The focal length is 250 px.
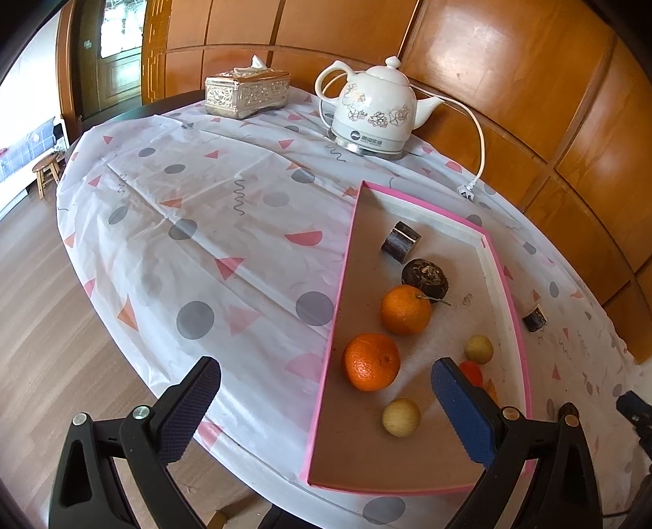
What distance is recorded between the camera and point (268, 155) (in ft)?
1.12

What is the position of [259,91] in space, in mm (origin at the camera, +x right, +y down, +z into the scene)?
(-143, -381, 445)

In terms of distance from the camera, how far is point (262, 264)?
0.22 m

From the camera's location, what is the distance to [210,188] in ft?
0.92

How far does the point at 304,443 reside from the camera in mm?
136

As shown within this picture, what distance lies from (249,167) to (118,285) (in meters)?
0.23

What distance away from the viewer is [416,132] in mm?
499

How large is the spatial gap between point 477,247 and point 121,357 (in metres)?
0.44

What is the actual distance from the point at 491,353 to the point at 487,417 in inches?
6.35

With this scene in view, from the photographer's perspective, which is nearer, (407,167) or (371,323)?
(371,323)

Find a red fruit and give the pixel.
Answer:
[471, 372]

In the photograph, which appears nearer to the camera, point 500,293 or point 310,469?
point 310,469

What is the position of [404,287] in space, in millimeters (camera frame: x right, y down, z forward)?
(62, 18, 192)

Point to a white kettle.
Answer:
(375, 112)

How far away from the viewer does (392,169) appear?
399mm

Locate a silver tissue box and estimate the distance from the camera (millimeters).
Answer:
(247, 93), 425 millimeters

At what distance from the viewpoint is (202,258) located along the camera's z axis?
0.21m

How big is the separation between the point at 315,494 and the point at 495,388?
18.7 centimetres

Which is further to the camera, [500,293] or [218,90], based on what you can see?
[218,90]

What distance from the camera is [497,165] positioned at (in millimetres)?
427

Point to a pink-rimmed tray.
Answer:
[339,285]
